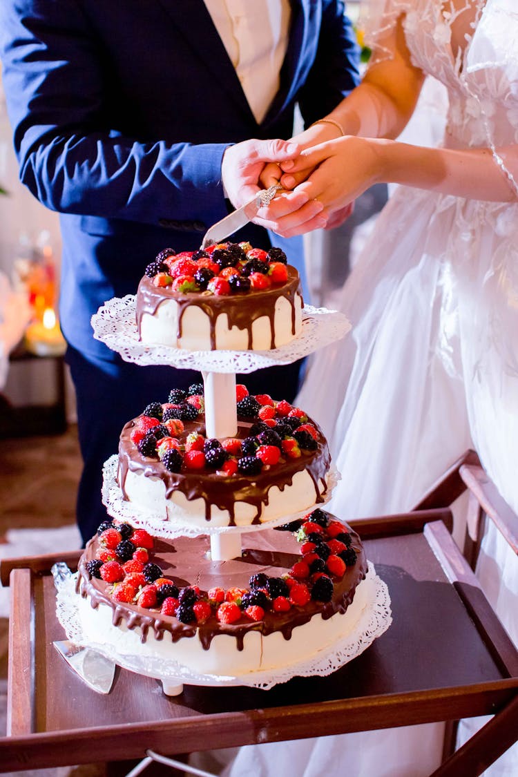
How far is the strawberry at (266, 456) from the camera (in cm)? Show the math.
Endpoints: (255, 455), (280, 455)
True size ≈ 3.7 cm
Size in the image = 280 − 255 = 25 px
Focal length ≈ 870 px
Distance from the camera = focal length × true size ÷ size in the image = 870 × 3.7 ÷ 25 = 128.8 cm
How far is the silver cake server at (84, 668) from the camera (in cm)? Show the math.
Endpoints: (53, 643), (113, 682)
True size ≈ 11.3 cm
Size in the image = √((113 − 53)² + (682 − 643)²) = 72 px
Distance from the camera = focal length × true size ÷ size in the image = 870 × 11.3 ÷ 72 = 136.5 cm
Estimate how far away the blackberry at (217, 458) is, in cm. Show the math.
Endpoints: (216, 447), (216, 470)
True size ≈ 3.4 cm
Size in the image = 470 − 447 = 23 px
Distance from the camera = focal length × true size ÷ size in the image = 870 × 3.4 ÷ 23 = 128.6 cm
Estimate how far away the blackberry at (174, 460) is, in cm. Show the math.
Endpoints: (174, 448), (174, 473)
True size ≈ 3.6 cm
Size in the image = 473 − 448 = 25 px
Distance from the camera = focal length × true size ÷ size in the image = 870 × 3.6 ÷ 25 = 125.3 cm
